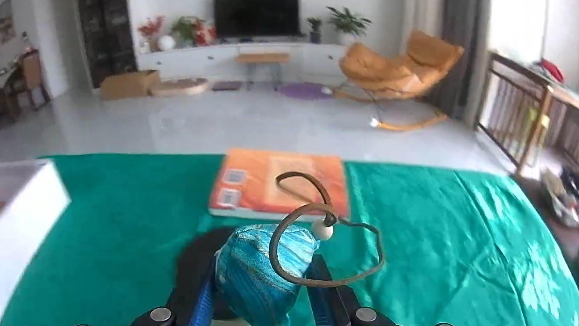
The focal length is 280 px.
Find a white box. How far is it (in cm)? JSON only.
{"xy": [31, 194], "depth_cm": 36.0}
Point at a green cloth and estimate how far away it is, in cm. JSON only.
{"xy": [473, 258], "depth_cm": 31.6}
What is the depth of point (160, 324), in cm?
7.1
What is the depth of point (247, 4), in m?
2.299
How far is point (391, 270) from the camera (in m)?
0.325
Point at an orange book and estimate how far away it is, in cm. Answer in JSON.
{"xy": [245, 190], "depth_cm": 43.3}
